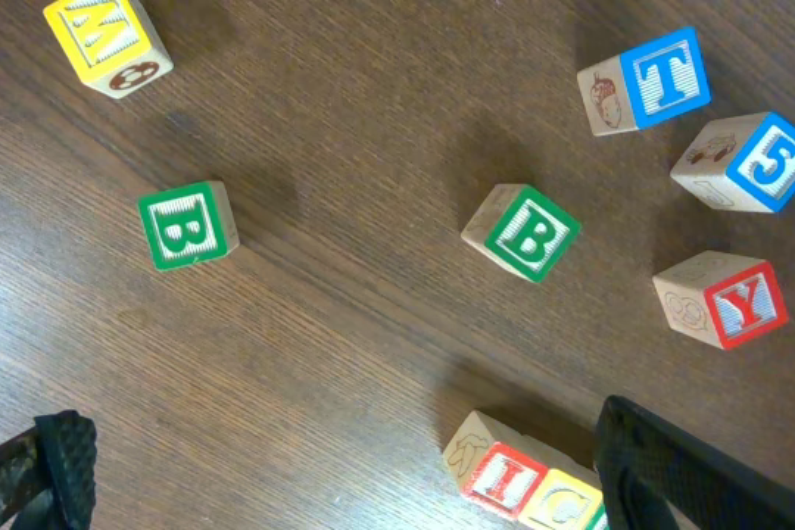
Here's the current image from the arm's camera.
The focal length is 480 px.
on the wrist cam picture how far up or down is the block at <642, 87> from where the fingers aim -> Up by 5.4 centimetres
Under 30 centimetres from my fingertips to the wooden cube at <717, 289>? -> Yes
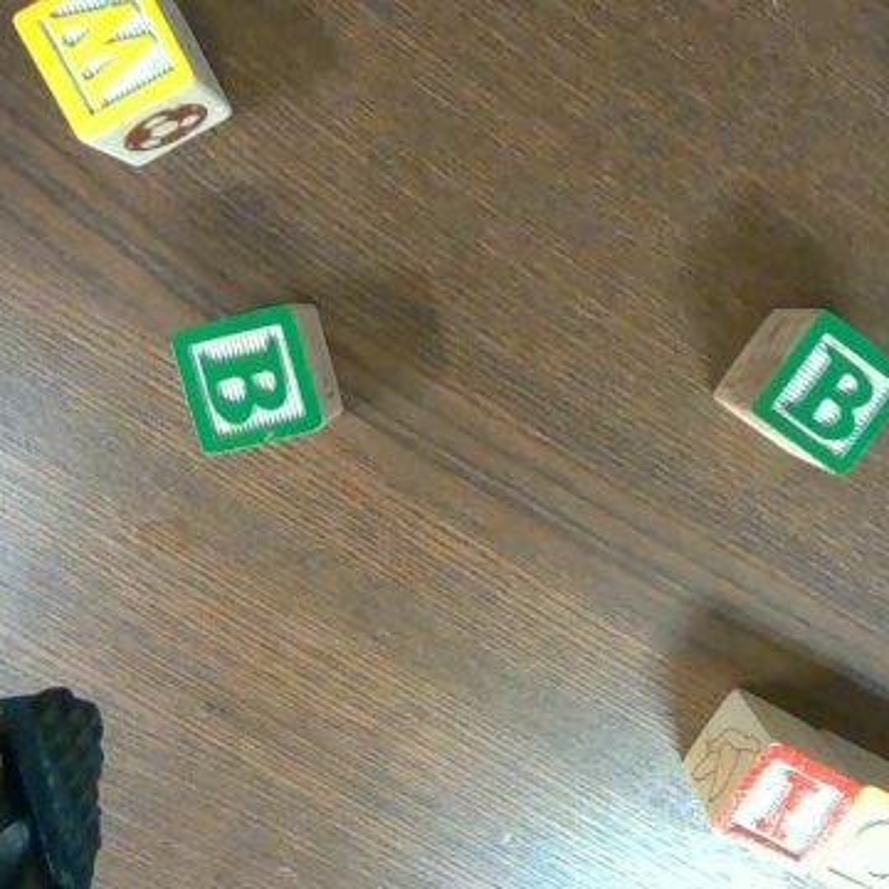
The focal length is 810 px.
on the wrist cam picture how far up or down is the yellow block at <112, 62> from where the fingers aim -> Up by 7.1 centimetres
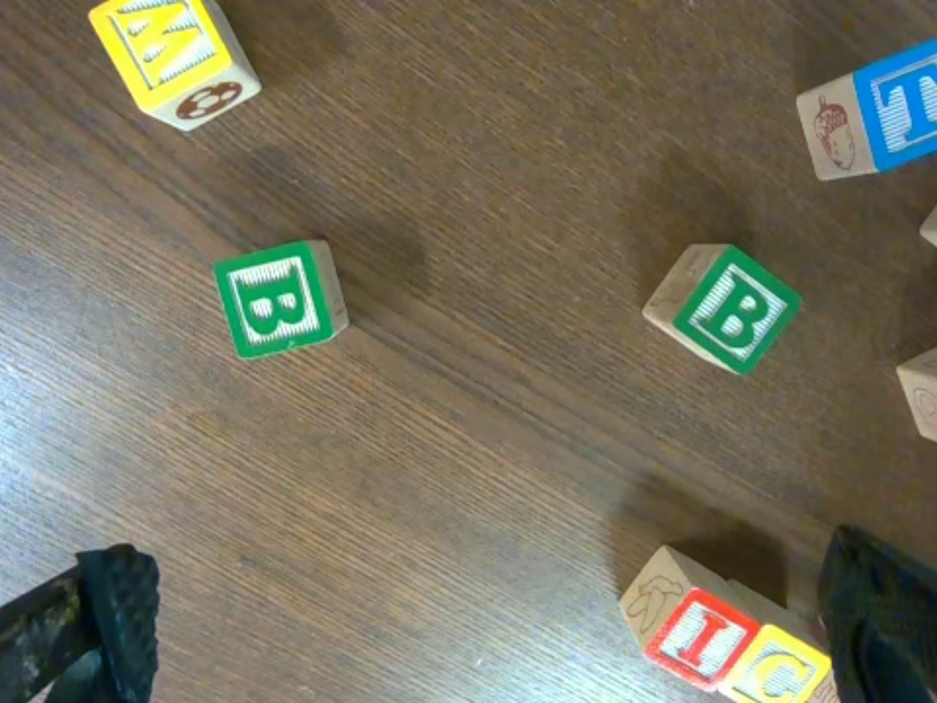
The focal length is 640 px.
on the wrist cam picture how far up or down is the yellow block at <783, 666> from where the fingers aim -> Down by 11.7 centimetres
